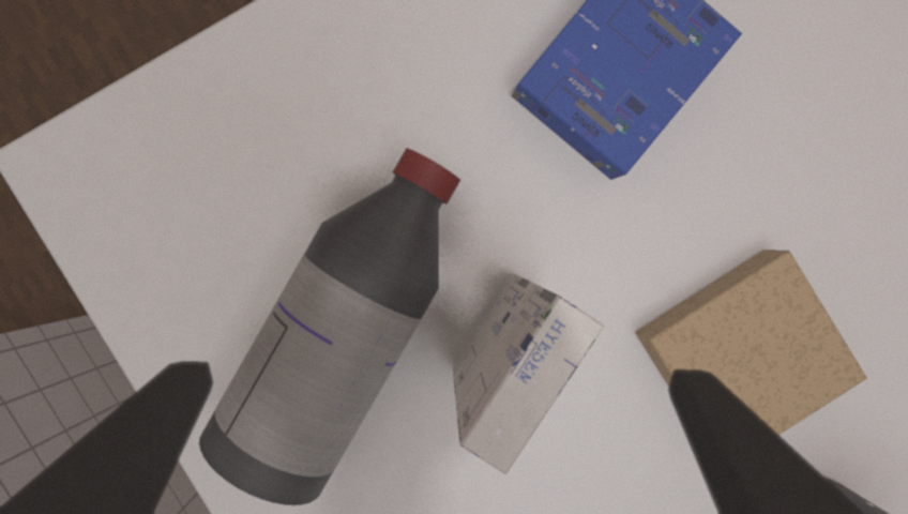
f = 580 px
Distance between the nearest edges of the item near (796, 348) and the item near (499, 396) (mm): 53
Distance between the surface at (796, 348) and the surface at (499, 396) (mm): 182
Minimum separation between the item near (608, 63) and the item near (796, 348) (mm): 75
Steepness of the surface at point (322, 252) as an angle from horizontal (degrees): 43
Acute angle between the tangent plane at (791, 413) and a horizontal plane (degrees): 0
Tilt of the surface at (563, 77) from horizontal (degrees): 0
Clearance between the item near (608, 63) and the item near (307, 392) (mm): 54
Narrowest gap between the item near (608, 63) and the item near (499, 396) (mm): 69
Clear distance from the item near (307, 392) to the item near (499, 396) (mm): 28
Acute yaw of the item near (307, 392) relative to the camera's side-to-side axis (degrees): 60
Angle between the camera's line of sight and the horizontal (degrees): 88
